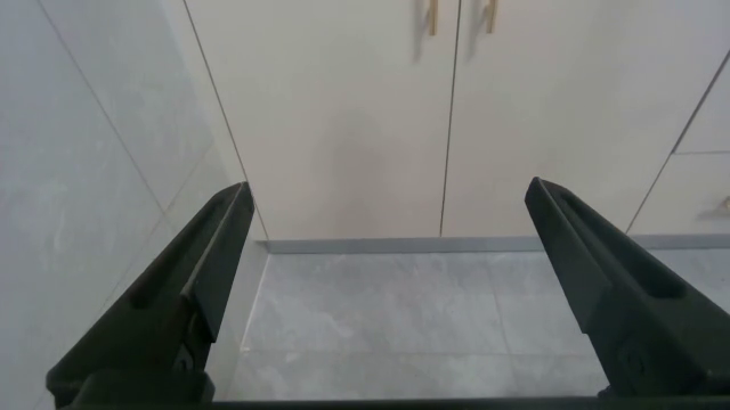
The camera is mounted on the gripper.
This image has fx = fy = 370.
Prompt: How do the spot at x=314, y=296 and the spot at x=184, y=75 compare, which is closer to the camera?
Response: The spot at x=184, y=75

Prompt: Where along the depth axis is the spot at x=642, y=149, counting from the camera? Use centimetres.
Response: Roughly 62.5 cm

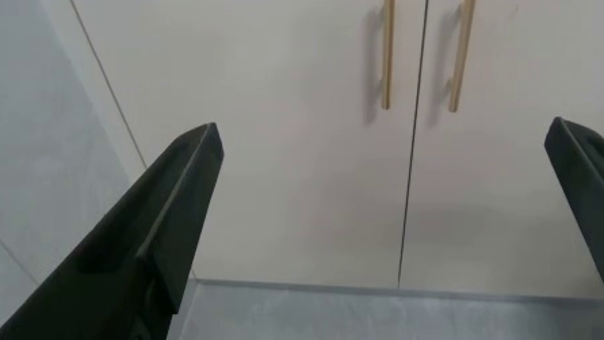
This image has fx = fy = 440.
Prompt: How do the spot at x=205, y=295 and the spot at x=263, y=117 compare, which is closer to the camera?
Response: The spot at x=263, y=117

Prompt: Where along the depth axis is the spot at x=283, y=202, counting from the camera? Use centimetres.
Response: Roughly 67.8 cm

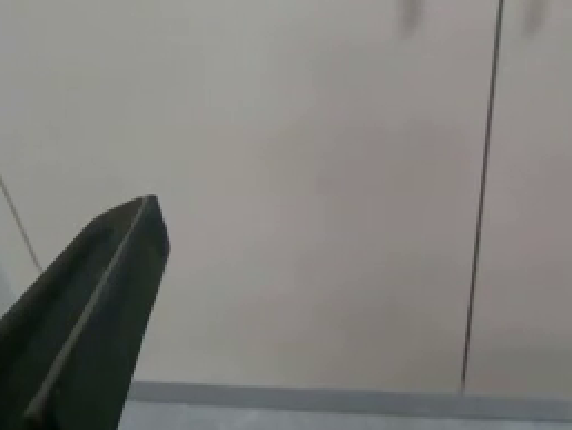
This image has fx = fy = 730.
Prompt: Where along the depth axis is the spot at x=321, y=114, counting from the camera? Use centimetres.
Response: Roughly 51.7 cm

